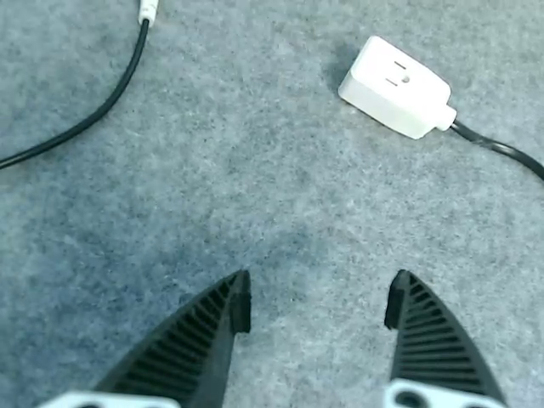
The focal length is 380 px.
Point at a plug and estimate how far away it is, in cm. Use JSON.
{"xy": [388, 85], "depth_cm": 18.2}
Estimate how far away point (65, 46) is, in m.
0.18
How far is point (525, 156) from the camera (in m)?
0.20
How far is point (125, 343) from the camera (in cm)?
14.1
